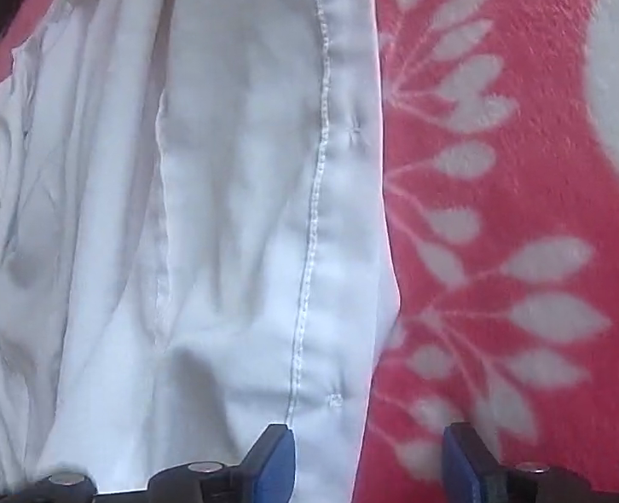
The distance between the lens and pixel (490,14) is 16.5 centimeters.
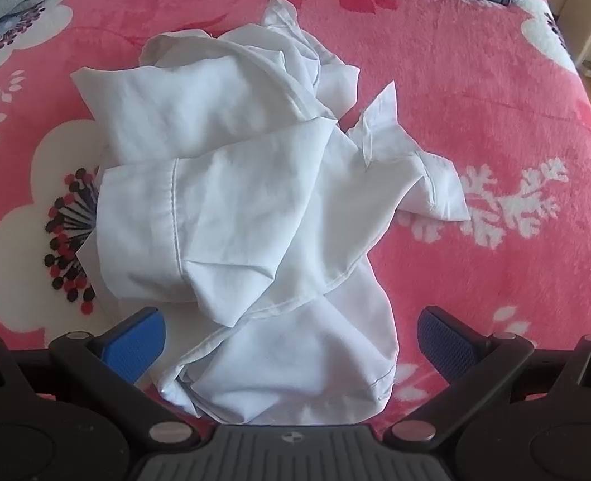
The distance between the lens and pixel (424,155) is 30.4 centimeters.
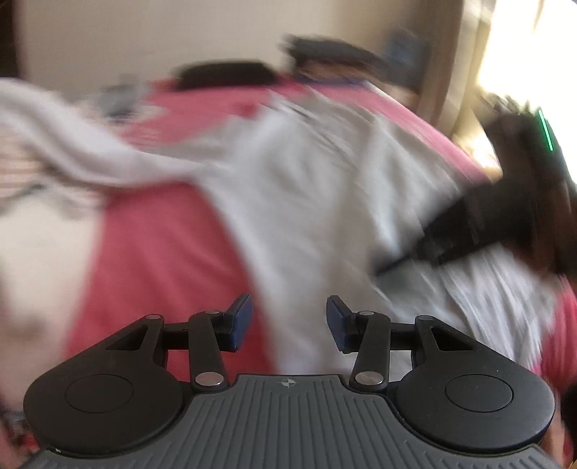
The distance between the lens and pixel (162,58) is 110.5 centimeters.
